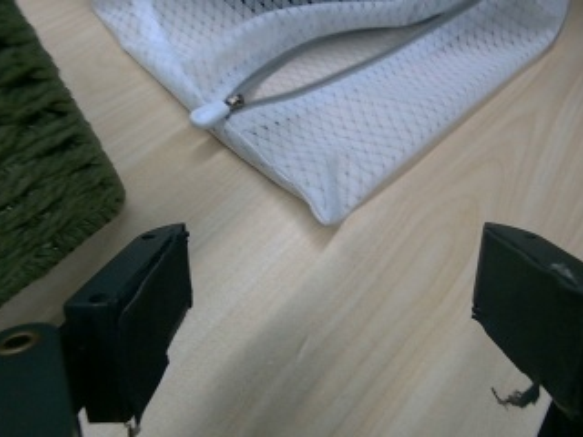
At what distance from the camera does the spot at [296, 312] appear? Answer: around 0.152m
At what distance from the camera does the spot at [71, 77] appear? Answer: around 0.214m
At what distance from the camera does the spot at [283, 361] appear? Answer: around 0.142m
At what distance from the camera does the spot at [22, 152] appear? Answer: around 0.122m
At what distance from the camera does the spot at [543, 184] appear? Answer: around 0.193m
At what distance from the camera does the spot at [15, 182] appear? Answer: around 0.123m
